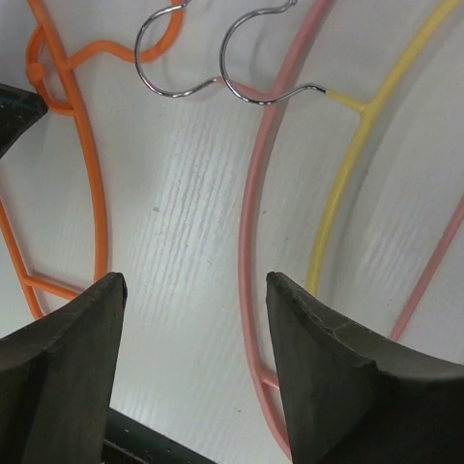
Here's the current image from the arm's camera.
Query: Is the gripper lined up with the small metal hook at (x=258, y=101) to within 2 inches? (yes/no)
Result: yes
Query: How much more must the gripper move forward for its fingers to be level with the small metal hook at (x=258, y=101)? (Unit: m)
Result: ~0.112 metres
